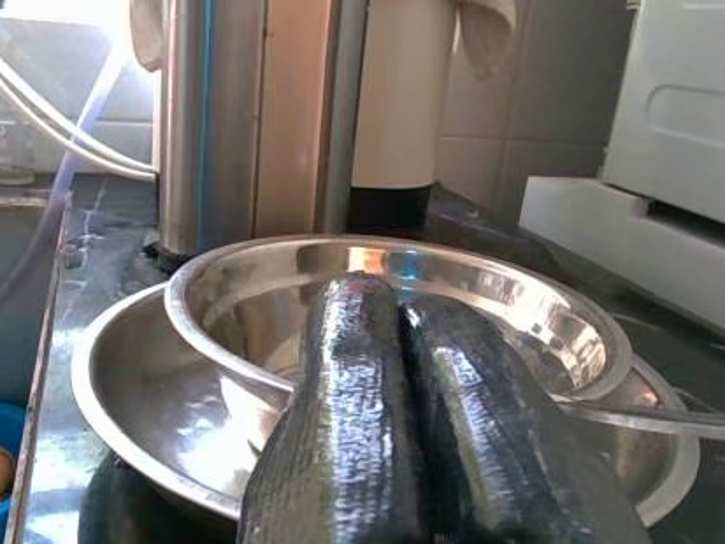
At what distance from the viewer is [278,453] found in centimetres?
6.3

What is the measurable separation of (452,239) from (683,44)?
202 millimetres

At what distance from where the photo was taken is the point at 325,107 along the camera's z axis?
37.2cm

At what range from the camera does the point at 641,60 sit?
20.55 inches

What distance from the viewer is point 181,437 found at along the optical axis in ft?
0.693

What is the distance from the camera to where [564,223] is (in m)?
0.606

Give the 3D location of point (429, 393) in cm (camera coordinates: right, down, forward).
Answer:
(0.7, 1.3, 7.3)

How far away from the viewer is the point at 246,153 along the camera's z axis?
0.368 metres

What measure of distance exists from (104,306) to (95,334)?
0.116m

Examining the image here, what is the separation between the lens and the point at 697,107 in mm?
478

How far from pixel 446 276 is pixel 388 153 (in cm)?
24.4

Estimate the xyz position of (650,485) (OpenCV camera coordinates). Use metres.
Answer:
(0.082, 0.061, 0.204)

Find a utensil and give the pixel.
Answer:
(713, 425)

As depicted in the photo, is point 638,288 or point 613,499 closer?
point 613,499

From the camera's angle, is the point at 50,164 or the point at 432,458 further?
the point at 50,164

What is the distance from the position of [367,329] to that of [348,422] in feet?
0.056

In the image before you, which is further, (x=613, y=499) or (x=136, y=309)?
(x=136, y=309)

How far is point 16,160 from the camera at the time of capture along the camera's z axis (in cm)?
52.1
